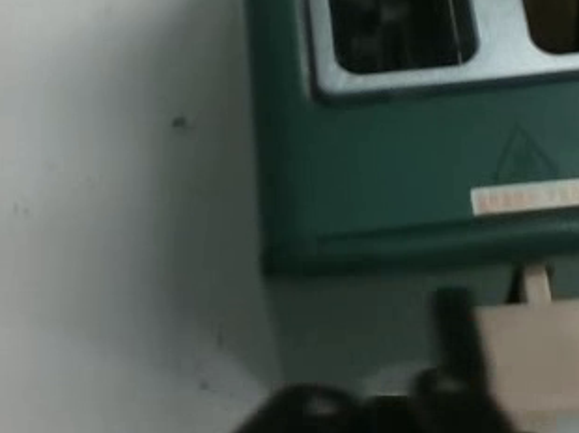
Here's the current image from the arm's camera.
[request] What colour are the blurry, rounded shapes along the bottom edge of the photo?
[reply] Black
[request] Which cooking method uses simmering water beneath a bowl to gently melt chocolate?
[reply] Double boiler (bain-marie)
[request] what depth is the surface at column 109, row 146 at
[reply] 0.444 metres
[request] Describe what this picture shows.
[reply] A close view from above of a dark green appliance that looks like a toaster, with silver-framed openings and a pale printed label, on a whitish surface, with blurry black shapes and a beige piece at the bottom.
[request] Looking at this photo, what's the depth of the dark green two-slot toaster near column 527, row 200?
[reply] 0.250 metres
